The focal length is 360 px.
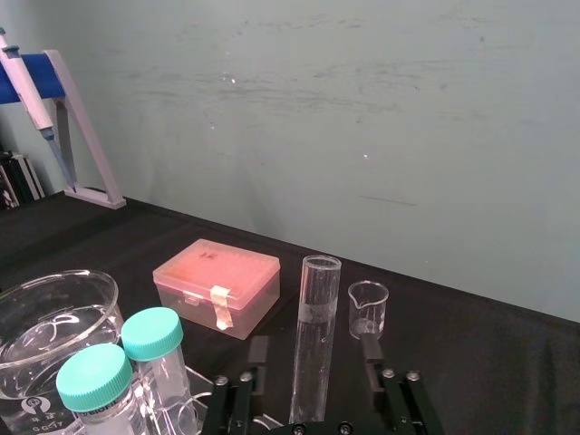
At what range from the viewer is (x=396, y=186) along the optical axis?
2.336 feet

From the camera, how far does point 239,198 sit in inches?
37.90

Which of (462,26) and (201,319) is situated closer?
(201,319)

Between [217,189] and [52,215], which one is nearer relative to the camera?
[52,215]

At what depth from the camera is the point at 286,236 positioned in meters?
0.933

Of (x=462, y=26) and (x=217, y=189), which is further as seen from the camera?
(x=217, y=189)

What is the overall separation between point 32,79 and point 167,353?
22.87 inches

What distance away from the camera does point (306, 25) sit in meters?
0.670

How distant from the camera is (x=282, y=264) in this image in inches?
19.46

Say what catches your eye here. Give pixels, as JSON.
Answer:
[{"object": "test tube", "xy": [317, 298]}, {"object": "pipette stand", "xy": [54, 119]}]

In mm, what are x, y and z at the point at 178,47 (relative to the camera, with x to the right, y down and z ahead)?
(-275, -422, 850)

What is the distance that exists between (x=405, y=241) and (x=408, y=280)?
1.056 ft

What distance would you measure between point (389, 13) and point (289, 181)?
39.9cm

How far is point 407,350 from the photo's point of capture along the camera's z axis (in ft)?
1.154

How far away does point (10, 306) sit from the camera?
0.834ft

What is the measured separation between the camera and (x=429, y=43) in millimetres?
579

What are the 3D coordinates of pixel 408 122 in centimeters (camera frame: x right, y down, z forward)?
(20.9, -18.3, 64.9)

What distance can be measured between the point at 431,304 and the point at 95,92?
1.142 metres
